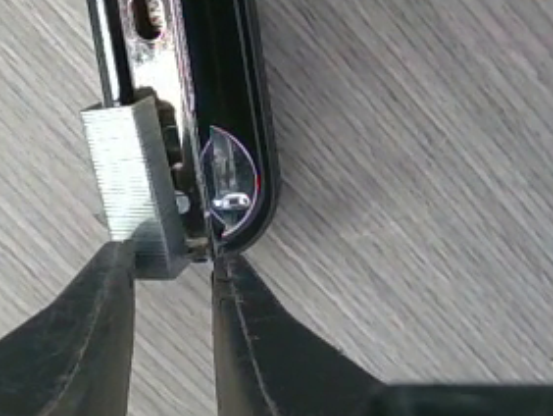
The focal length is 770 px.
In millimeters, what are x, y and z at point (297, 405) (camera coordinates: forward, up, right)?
(76, -19, 2)

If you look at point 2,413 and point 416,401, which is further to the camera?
point 2,413

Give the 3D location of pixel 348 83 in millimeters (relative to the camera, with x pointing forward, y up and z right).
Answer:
(170, 27, 15)

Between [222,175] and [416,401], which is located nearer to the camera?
[416,401]

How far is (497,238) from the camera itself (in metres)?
0.182

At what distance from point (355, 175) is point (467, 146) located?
2.5 cm

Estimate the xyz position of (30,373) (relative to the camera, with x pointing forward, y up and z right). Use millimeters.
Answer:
(83, -18, -27)

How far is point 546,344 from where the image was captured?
192 mm

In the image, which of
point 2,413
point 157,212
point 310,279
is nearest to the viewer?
point 2,413

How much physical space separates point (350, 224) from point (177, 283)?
4.5 cm

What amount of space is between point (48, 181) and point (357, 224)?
75 millimetres

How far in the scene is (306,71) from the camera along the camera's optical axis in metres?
0.169

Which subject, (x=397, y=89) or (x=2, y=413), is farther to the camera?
(x=397, y=89)

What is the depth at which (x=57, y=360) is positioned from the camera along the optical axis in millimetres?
88

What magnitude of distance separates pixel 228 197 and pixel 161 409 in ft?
0.267

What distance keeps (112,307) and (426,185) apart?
90mm

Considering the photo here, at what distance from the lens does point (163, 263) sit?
0.146 m

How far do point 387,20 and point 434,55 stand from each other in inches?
0.50

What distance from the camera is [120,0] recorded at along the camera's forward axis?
0.443ft

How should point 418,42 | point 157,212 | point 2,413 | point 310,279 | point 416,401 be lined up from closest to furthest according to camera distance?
1. point 416,401
2. point 2,413
3. point 157,212
4. point 418,42
5. point 310,279

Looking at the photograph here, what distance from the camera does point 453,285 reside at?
0.187 metres

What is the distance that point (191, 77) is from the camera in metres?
0.140

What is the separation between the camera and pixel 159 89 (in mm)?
140
